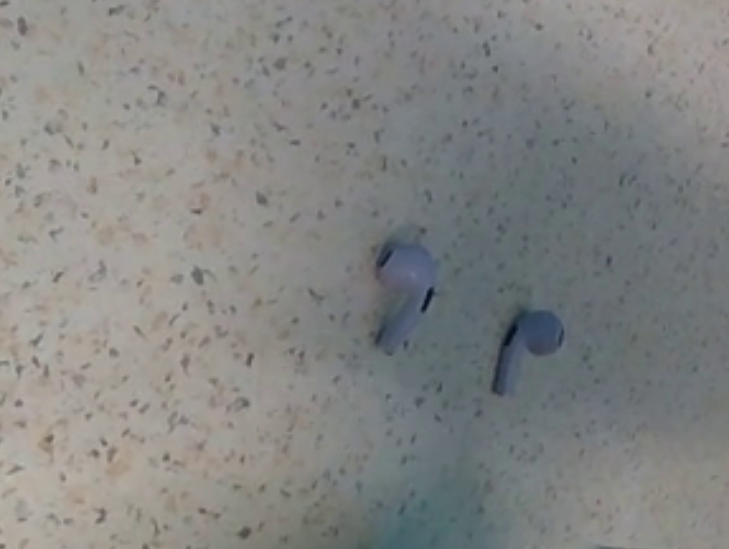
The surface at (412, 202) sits 29.8 centimetres from the camera.
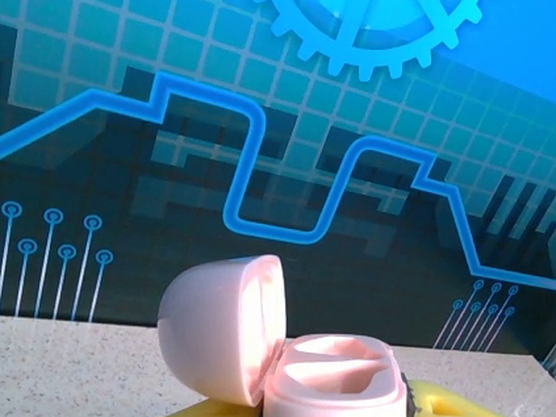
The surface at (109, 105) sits 50.3 centimetres from the camera.
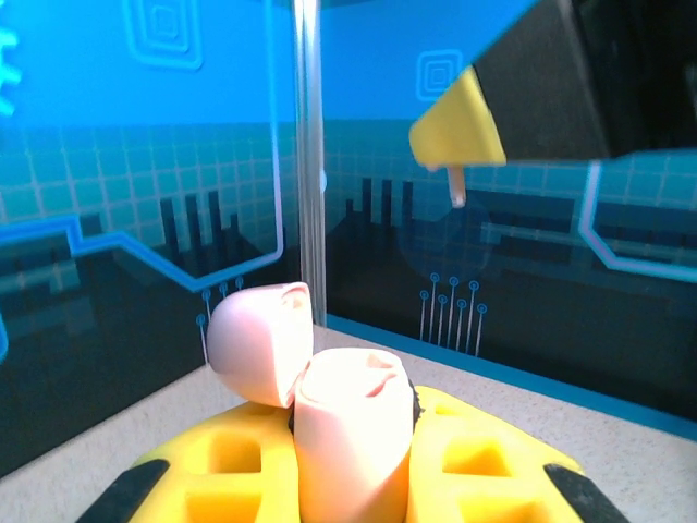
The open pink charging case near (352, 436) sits 6.3 centimetres from the camera.
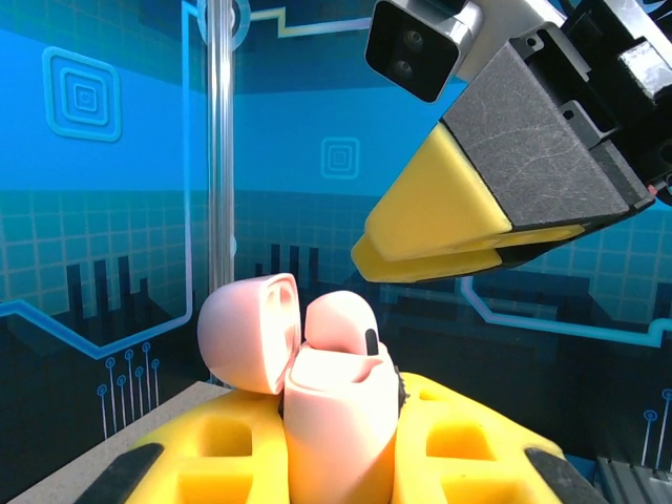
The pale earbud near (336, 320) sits 9.0 centimetres from the camera.
